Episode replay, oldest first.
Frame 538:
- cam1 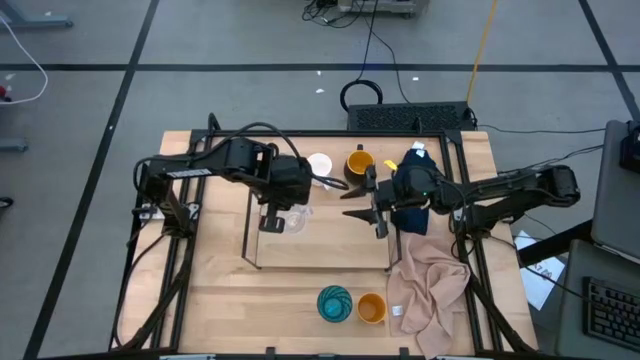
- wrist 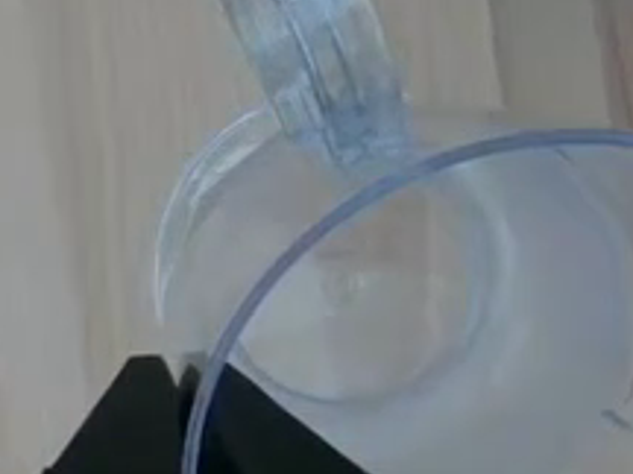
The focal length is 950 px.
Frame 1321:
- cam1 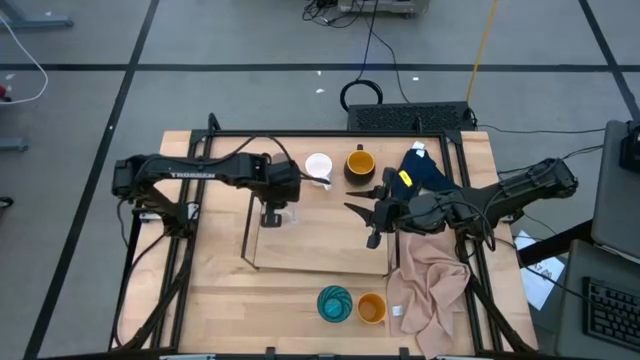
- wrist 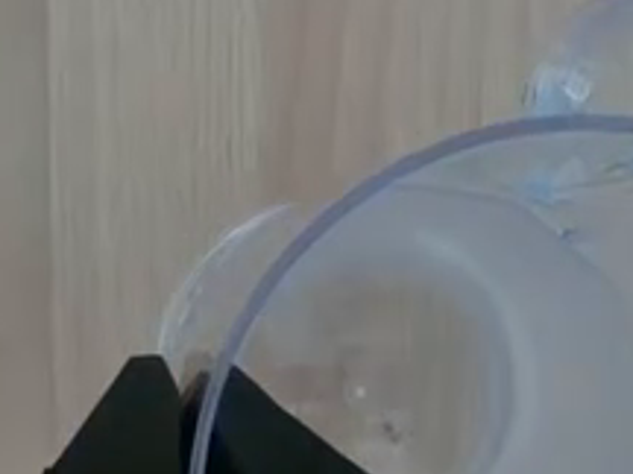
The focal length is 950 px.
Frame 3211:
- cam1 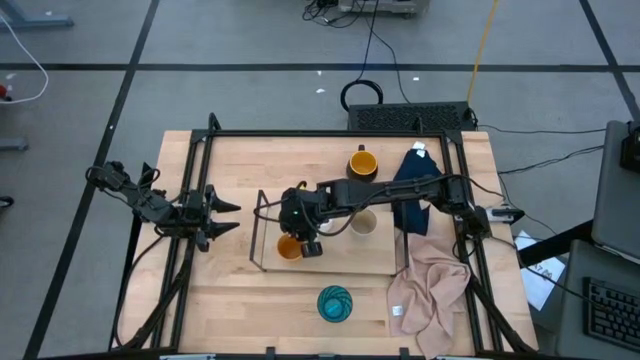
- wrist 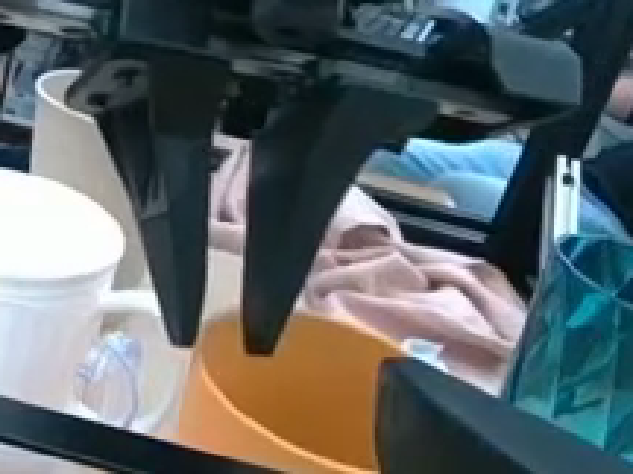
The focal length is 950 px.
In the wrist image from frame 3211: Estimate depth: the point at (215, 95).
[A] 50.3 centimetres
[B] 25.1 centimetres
B
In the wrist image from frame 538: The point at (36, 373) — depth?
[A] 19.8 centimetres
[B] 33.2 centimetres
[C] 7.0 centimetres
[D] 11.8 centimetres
B
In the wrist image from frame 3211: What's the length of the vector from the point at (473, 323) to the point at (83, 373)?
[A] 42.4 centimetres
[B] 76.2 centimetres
A
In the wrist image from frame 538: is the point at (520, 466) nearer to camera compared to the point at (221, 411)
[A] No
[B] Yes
A
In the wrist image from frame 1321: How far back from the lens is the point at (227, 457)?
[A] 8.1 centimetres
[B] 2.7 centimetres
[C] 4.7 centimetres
A
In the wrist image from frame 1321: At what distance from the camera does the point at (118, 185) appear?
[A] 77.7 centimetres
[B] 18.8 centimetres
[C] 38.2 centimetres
B
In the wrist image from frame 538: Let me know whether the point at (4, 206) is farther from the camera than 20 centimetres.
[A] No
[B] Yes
B
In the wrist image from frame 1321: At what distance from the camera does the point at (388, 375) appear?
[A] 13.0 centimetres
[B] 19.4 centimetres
B
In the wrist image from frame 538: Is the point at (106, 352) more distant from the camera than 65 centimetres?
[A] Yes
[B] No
B
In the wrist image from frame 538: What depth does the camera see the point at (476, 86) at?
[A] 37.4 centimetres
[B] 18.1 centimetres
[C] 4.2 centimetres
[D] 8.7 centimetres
A
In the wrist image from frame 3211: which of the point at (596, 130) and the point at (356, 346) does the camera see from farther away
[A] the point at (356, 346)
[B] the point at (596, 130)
B
